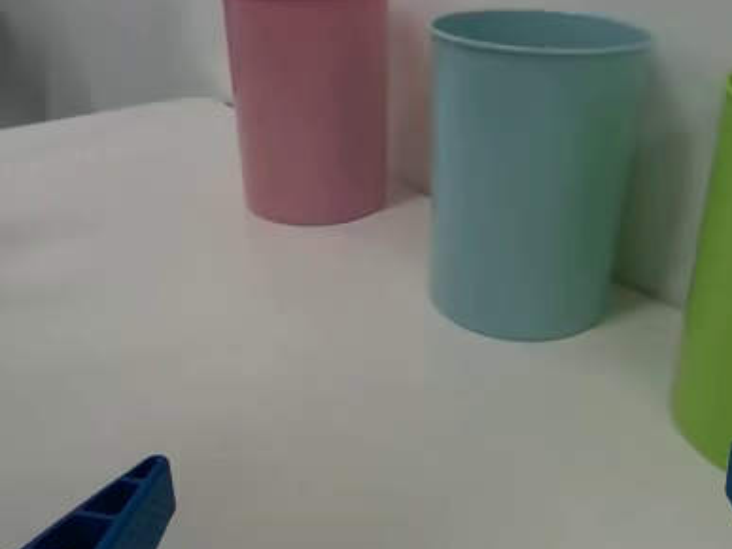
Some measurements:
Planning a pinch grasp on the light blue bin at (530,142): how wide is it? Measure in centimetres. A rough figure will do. Something like 14 centimetres.
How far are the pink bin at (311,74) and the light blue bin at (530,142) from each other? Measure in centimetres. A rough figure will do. Around 26 centimetres.
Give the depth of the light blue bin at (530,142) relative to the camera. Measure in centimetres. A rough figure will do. It's roughly 50 centimetres from the lens.
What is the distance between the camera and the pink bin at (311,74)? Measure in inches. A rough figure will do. Its depth is about 26 inches.
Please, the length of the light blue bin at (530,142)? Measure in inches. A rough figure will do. 10 inches, roughly.
